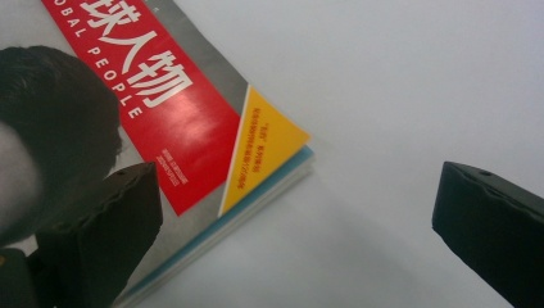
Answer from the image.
nearest pick (point <46, 130>, point <404, 42>) = point <46, 130>
camera-to-point <57, 94> distance (centimeters) = 14.4
point <213, 32> vs point <425, 241> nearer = point <425, 241>
point <163, 240> depth estimate (centimeters) = 12.0
